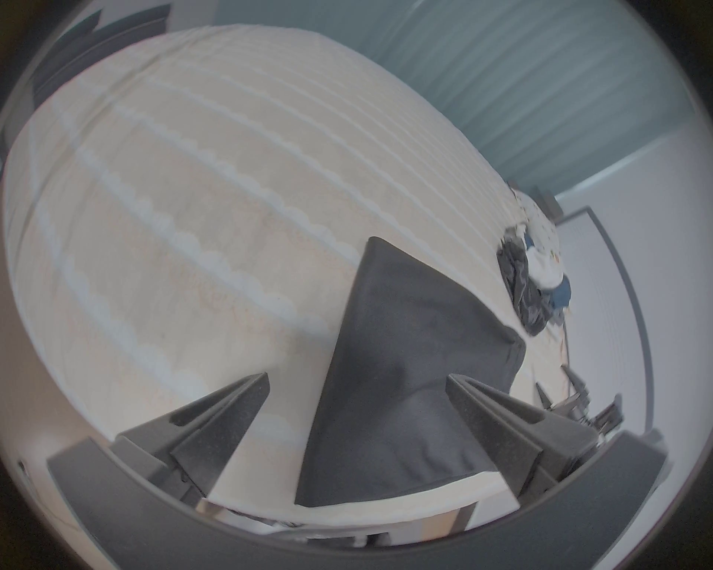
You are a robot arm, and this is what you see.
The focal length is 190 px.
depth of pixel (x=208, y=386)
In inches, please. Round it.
4 inches
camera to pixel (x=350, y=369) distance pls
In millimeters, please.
133 millimeters
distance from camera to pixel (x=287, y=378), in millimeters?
120 millimeters
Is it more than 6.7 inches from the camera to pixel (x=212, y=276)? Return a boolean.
False
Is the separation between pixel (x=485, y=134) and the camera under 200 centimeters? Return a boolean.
True
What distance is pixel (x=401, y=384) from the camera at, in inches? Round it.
6 inches
